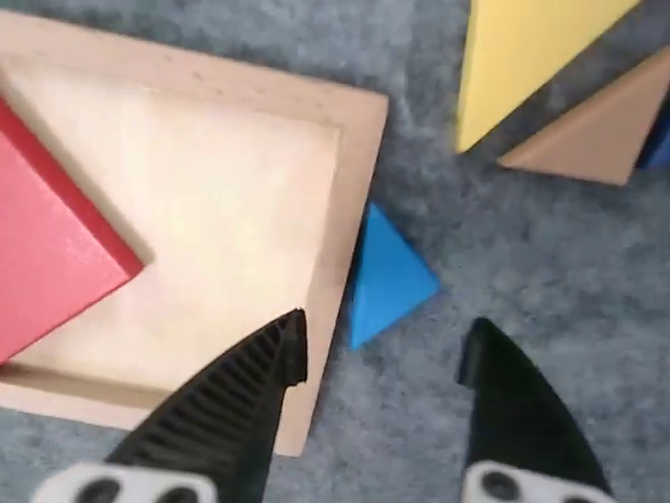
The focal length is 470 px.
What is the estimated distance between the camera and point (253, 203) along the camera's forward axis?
0.467ft

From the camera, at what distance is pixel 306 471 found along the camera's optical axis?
0.623 ft

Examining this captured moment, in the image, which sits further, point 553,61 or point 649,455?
point 649,455

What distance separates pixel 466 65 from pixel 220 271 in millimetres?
94

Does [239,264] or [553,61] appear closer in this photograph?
[553,61]

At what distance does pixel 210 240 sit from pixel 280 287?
26mm

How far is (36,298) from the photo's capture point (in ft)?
0.493

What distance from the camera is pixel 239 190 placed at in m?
0.141

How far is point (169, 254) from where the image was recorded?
0.493 feet

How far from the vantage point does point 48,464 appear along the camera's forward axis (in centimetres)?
18.9

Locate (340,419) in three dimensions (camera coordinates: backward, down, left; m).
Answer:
(-0.181, 0.066, -0.004)

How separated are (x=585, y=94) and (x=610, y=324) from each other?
7.8 centimetres

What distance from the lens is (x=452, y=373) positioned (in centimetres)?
17.2

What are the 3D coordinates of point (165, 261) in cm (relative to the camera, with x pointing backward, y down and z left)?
(-15.1, 0.5, 5.2)

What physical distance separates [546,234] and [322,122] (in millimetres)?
79

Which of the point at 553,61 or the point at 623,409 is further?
the point at 623,409

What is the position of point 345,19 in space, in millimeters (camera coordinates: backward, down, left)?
(-124, -59, -4)

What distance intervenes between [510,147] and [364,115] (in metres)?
0.045

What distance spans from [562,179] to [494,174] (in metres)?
0.020

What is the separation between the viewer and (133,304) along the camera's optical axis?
15.8 centimetres

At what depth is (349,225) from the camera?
0.137 metres
